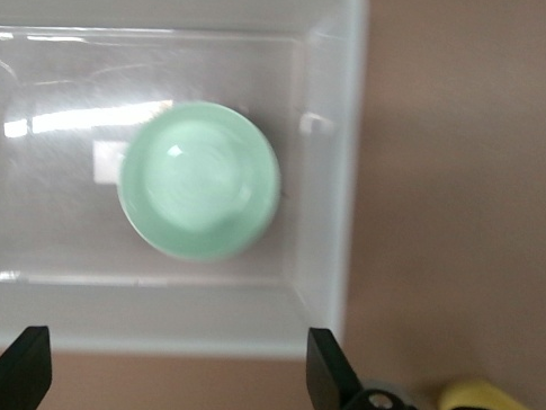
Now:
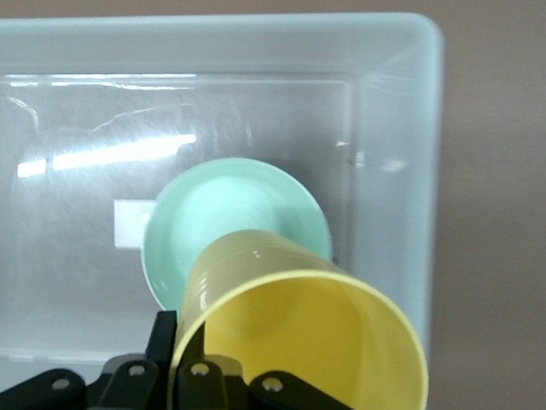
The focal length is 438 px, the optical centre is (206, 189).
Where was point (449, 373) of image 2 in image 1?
[377, 291]
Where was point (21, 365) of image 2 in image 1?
[10, 285]
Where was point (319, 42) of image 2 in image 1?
[269, 3]
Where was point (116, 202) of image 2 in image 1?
[95, 142]
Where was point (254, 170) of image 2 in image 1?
[216, 116]
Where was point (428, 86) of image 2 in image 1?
[353, 42]
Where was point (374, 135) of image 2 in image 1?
[317, 87]
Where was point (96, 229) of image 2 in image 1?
[77, 167]
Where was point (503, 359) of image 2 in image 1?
[420, 279]
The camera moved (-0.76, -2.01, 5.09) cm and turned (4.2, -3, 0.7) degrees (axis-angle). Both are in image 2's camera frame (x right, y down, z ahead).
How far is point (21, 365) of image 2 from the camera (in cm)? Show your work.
Match in image 1: (10, 285)
Lens distortion: small
With the camera's turn undone = (10, 285) rotated by (-4.2, 3, -0.7) degrees = (35, 319)
Shift in y = 319 - 365 = -46 px
Pixels from centre = 319 - 189 = 130 px
Depth = (focal length * move down - pixels from centre * move ahead) / shift = (438 * (-2.01) - 130 * 5.09) / (-46) = (-880.38 - 661.7) / (-46) = -1542.08 / (-46) = 33.5 cm
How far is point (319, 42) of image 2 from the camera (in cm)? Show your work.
Match in image 1: (269, 3)
Lens distortion: small
With the camera's turn undone = (269, 3) rotated by (-4.2, 3, -0.7) degrees = (288, 38)
Shift in x = 288 - 319 = -31 px
Pixels from centre = 288 - 206 = 82 px
Depth = (focal length * move right - pixels from centre * move ahead) / shift = (438 * (-0.76) - 82 * 5.09) / (-31) = (-332.88 - 417.38) / (-31) = -750.26 / (-31) = 24.2 cm
